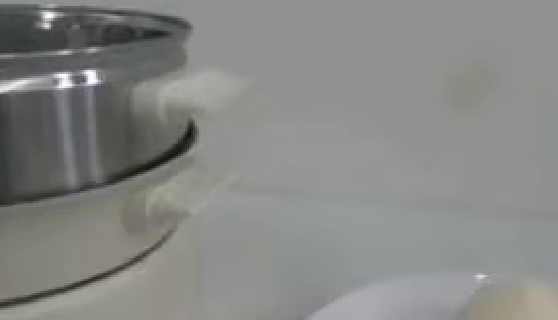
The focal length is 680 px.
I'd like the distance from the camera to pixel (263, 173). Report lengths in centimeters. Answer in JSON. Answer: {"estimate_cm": 71.6}
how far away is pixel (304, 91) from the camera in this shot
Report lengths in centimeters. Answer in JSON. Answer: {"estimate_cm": 67.5}
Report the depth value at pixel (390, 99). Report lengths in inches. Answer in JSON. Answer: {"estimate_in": 26.2}
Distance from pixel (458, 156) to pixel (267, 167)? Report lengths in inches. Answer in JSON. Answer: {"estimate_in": 7.7}
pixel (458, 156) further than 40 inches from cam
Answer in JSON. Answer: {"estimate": false}
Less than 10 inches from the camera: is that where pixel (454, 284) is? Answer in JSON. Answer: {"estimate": false}
